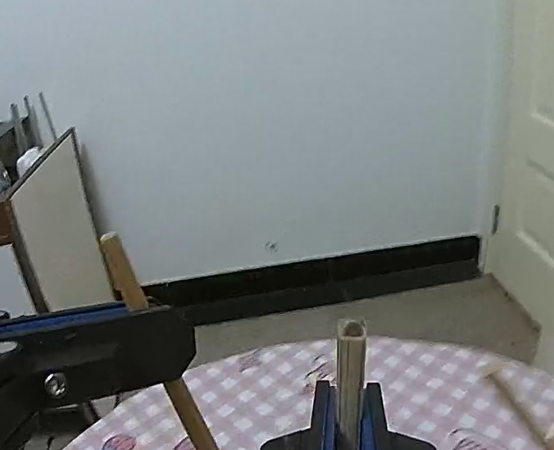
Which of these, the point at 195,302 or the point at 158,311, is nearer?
the point at 158,311

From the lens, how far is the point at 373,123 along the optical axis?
1.606m

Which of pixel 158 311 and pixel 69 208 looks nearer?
pixel 158 311

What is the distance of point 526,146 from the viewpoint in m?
1.445

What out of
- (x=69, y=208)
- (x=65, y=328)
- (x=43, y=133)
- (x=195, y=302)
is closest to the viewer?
(x=65, y=328)

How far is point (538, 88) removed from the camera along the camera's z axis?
1.322m

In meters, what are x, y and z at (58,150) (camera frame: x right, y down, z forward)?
(-0.596, -0.209, 1.280)

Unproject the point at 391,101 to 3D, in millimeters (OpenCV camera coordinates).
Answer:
(360, -405, 1578)

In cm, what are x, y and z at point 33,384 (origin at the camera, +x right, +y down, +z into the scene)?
(-4.8, 2.9, 8.6)

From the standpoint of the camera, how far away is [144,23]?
139.9 cm

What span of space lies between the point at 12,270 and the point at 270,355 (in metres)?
0.758

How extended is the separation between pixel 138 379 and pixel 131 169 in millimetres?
1546

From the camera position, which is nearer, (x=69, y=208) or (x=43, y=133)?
(x=69, y=208)

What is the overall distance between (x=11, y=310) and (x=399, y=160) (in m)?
1.267

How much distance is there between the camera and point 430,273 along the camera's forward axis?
181.4cm

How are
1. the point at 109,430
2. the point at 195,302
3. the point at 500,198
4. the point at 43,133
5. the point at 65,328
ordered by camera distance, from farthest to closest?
1. the point at 195,302
2. the point at 500,198
3. the point at 43,133
4. the point at 109,430
5. the point at 65,328

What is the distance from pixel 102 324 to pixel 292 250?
1668 millimetres

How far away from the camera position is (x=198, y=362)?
1.527 meters

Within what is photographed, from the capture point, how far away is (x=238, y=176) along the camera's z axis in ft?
5.361

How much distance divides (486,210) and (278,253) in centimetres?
77.1

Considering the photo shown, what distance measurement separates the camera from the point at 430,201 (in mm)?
1749

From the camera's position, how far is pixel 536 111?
1359 millimetres

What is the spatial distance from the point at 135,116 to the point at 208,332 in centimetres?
74.0
